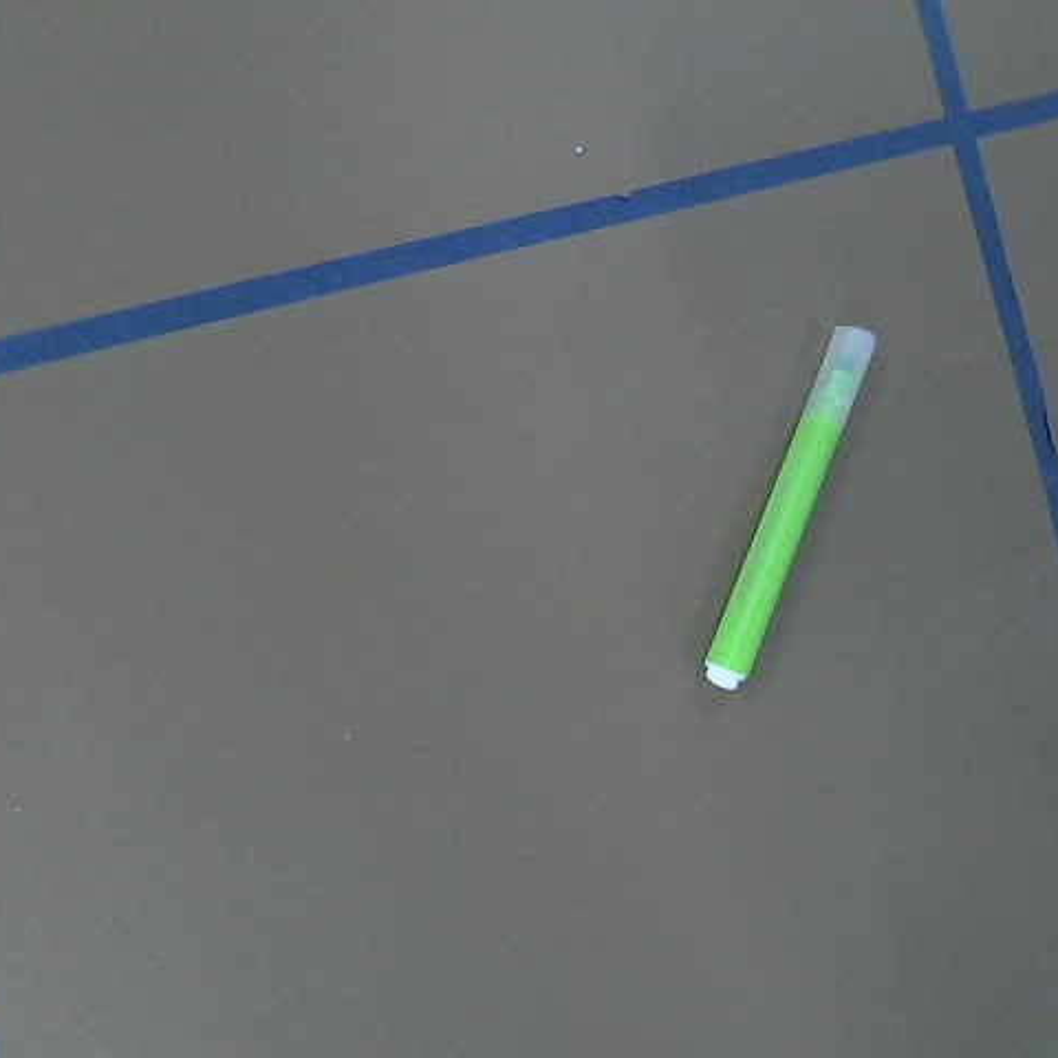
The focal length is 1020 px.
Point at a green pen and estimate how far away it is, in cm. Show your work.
Position in the image: (770, 552)
Endpoints: (719, 687), (857, 329)
Size in pixels = √((857 - 719)² + (687 - 329)²) = 384 px
Real size ≈ 13.4 cm
Distance from the camera = focal length × real size / size in pixels = 1020 × 13.4 / 384 = 35.6 cm
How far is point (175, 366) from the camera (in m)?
0.314
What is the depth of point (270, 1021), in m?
0.324
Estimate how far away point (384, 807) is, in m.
0.332
